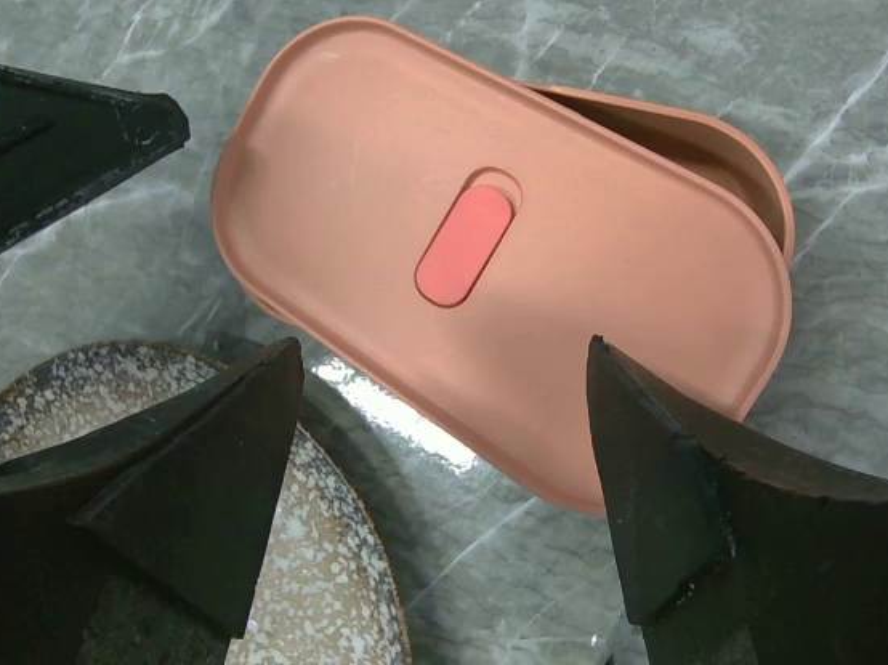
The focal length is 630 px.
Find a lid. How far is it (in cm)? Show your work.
Pixel: (423, 212)
Opposite edges: (234, 134), (751, 404)
Apparent span = √((751 − 234)² + (404 − 134)²) = 583 px
Actual span ≈ 18.8 cm
Distance = focal length × actual span ÷ apparent span = 630 × 18.8 ÷ 583 = 20.3 cm
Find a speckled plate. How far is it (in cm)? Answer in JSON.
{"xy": [327, 608], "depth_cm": 25.1}
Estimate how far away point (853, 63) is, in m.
0.21
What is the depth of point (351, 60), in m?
0.22
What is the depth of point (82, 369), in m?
0.29
